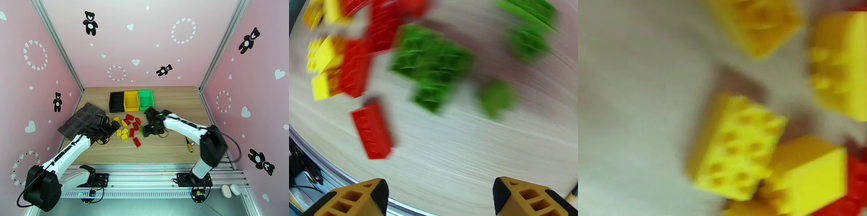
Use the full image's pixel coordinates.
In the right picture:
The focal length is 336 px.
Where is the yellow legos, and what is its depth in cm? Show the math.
Position in the image: (739, 143)
Edge pixels: (716, 194), (755, 102)
Size in pixels = √((755 - 716)² + (194 - 102)²) = 100 px
True size ≈ 4.8 cm
Depth = focal length × true size / size in pixels = 336 × 4.8 / 100 = 16.1 cm
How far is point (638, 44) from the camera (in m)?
0.144
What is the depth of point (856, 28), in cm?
16.8
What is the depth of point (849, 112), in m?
0.183
